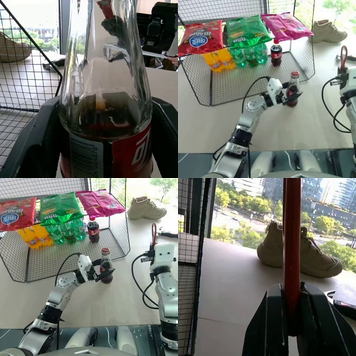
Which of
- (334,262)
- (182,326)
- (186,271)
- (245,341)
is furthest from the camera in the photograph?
(334,262)

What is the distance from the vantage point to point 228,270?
431 mm

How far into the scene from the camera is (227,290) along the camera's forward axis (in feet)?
1.148

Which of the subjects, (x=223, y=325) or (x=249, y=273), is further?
(x=249, y=273)

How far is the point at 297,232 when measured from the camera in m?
0.076

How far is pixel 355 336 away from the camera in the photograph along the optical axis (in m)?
0.060

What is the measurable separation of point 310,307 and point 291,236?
0.102 feet

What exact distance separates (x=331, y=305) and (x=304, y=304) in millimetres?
11

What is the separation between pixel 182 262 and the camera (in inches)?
15.50

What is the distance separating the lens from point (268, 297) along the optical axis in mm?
77

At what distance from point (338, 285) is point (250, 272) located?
0.901ft

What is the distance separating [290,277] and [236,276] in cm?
34.8

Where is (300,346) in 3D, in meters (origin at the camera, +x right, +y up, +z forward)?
(0.014, -0.034, 0.072)

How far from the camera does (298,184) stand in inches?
2.98

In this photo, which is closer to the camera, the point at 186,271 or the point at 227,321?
the point at 227,321

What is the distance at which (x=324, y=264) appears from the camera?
50.6 cm

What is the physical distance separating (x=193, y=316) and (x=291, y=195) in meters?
0.234

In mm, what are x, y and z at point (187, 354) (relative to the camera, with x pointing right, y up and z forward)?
(-93, -103, 200)

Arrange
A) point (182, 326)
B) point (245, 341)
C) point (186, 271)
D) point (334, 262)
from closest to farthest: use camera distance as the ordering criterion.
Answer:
point (245, 341) < point (182, 326) < point (186, 271) < point (334, 262)

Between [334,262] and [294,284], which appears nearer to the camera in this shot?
[294,284]

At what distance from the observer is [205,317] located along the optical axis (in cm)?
26.7

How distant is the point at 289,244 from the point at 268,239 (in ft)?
1.328

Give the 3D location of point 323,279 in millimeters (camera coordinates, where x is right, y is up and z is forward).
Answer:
(175, -39, 532)
